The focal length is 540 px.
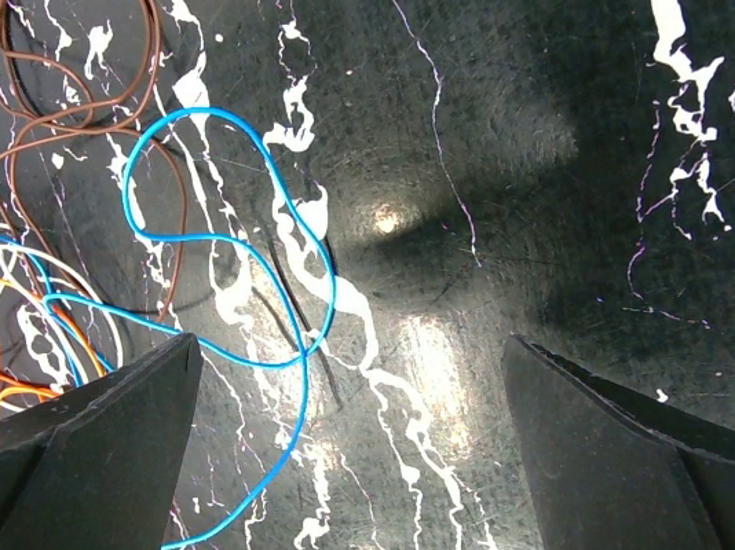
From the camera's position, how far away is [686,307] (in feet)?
0.476

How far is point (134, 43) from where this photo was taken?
19.4cm

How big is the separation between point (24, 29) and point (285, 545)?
24.1 centimetres

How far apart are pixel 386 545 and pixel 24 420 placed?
0.160m

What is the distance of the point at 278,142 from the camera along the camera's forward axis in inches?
7.14

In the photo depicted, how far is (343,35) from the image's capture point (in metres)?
0.163

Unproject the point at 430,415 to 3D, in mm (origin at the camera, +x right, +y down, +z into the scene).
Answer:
(21, 48, 185)

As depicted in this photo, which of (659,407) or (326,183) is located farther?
(326,183)

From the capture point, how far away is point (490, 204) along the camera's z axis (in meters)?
0.159

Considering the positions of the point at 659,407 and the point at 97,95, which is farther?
the point at 97,95

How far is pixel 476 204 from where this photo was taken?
0.160 meters

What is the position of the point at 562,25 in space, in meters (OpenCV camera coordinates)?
(0.050, -0.065, 0.140)

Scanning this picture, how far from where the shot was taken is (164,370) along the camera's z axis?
0.119 metres

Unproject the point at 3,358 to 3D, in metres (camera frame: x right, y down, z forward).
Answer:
(-0.194, 0.044, 0.281)

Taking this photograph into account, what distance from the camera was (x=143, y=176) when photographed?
0.685 feet

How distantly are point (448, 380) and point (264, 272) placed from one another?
0.076m

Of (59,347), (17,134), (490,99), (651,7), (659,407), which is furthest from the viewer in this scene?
(59,347)

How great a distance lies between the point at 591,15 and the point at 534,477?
4.50 inches

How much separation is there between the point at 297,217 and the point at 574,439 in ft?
0.383

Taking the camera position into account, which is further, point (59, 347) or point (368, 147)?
point (59, 347)

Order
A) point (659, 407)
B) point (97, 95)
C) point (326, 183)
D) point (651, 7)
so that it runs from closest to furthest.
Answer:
point (659, 407) < point (651, 7) < point (326, 183) < point (97, 95)

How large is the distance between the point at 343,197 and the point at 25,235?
0.552ft

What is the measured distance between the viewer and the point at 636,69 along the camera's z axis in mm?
136
